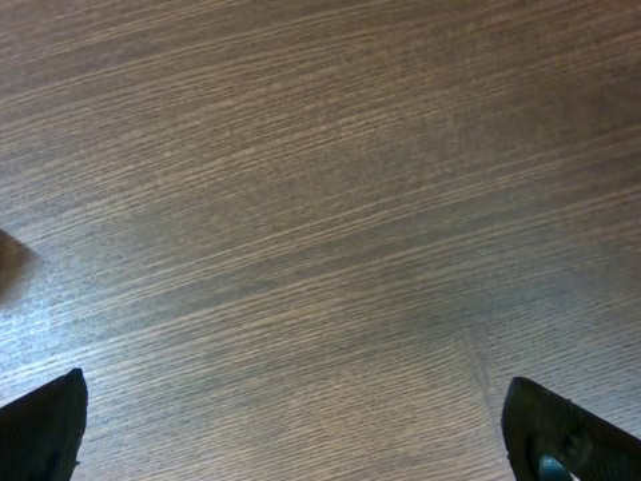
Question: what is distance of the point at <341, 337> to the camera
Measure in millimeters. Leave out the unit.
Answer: 211

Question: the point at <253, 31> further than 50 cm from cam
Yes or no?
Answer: no

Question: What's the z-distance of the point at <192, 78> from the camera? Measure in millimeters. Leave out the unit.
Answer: 217

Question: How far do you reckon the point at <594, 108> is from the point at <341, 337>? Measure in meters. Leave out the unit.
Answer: 0.172

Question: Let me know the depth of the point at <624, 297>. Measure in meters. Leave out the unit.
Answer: 0.219

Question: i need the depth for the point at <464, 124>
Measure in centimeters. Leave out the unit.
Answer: 22.1

